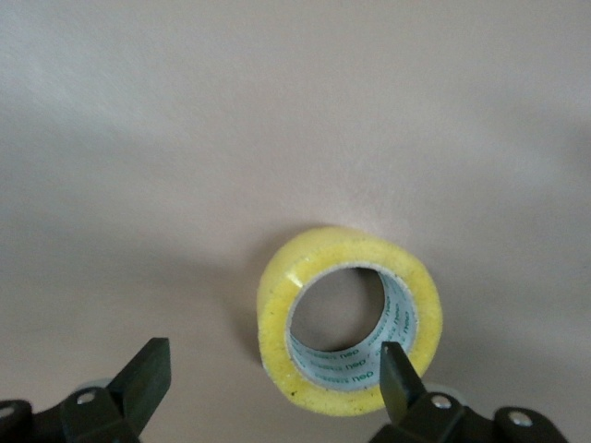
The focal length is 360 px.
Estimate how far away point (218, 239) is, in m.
0.235
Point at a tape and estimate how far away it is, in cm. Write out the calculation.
Pixel: (331, 383)
Edge pixels: (259, 325), (440, 315)
Size in the image = √((440 − 259)² + (325 − 315)²) = 181 px
Physical size ≈ 10.5 cm
Distance from the camera = focal length × physical size / size in the image = 360 × 10.5 / 181 = 20.9 cm
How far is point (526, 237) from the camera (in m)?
0.265
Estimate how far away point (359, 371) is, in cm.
22.4
